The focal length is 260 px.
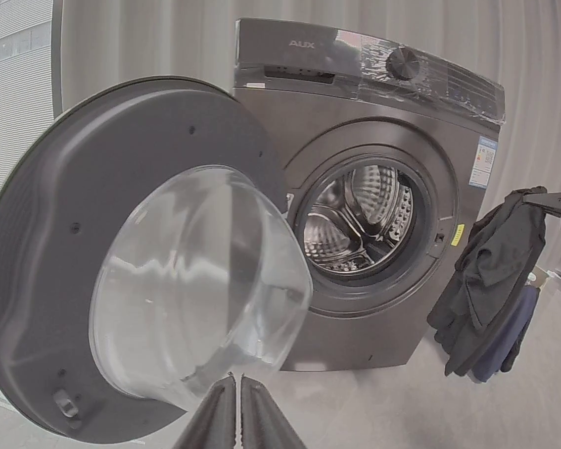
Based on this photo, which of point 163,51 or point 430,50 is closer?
point 163,51

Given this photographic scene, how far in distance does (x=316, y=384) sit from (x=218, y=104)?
724 mm

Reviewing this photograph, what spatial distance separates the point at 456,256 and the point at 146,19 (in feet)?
3.86

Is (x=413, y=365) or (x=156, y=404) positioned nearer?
(x=156, y=404)

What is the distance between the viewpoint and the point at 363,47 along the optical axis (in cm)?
39.4

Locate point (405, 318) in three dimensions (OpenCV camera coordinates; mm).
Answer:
(343, 244, 646)

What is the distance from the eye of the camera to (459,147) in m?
0.48

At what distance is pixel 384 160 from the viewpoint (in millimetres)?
478

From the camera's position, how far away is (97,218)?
0.15 m

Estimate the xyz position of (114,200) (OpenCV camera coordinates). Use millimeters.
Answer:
(-115, -19, 156)

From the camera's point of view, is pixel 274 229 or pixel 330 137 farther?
pixel 330 137

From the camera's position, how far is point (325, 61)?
39.1cm

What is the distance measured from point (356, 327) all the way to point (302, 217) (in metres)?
0.35

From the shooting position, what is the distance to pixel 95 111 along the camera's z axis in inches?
5.46

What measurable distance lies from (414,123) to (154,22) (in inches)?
34.08

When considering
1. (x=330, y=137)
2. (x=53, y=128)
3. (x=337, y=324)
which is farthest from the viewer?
(x=337, y=324)

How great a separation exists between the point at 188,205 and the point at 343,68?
1.170 ft

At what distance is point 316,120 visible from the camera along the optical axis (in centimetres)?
43.6

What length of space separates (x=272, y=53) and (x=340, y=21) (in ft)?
2.13

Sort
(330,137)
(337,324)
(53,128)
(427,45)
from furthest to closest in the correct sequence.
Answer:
(427,45) → (337,324) → (330,137) → (53,128)

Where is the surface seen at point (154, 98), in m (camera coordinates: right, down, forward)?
(-0.090, -0.096, 0.166)

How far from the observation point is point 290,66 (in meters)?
0.39

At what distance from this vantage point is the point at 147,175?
0.18 metres
